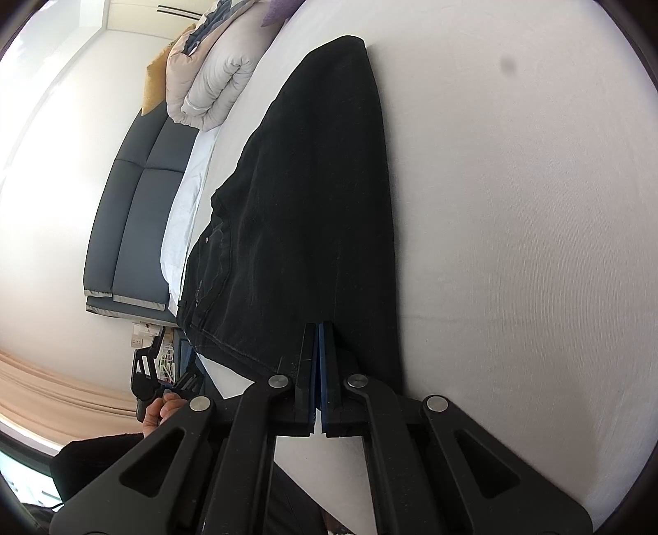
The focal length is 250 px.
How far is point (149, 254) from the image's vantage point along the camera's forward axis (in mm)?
1269

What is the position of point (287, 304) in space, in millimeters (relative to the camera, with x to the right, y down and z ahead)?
(-23, 21, 157)

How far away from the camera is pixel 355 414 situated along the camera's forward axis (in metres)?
0.07

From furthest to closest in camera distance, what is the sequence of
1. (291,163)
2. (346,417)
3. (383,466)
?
1. (291,163)
2. (346,417)
3. (383,466)

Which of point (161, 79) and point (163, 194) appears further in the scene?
point (163, 194)

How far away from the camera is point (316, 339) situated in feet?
0.38

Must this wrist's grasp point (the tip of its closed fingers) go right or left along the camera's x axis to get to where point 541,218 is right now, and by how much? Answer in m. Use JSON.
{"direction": "right", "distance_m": 0.063}

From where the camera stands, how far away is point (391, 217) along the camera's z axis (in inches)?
4.42

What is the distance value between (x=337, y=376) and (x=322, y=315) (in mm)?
47

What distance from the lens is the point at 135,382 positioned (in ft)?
1.04

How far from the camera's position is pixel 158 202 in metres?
1.35

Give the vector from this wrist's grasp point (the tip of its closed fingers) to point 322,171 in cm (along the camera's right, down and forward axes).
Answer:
(-0.2, -9.5, 1.5)

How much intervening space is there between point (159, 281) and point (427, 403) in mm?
1545

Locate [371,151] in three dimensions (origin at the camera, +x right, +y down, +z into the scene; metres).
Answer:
(0.024, -0.061, 0.121)

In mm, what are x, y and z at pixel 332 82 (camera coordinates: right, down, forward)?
(6, -133, 147)

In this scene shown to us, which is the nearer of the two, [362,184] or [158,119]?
[362,184]

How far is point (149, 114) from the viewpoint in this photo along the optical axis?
1.34m

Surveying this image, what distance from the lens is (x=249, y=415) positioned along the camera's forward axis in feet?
0.21

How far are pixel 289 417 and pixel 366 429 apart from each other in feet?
0.08

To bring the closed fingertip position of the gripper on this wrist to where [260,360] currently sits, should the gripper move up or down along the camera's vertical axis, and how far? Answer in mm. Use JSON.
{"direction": "down", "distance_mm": 31}

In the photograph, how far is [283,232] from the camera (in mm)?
163

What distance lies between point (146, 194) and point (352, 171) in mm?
1716

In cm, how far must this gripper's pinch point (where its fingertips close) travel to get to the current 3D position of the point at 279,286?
5.3

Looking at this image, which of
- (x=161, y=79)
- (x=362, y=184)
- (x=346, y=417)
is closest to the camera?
(x=346, y=417)

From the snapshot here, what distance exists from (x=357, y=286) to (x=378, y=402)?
0.185 feet

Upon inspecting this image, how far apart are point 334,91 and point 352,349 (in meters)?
0.16

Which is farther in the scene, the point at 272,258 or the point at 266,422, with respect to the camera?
the point at 272,258
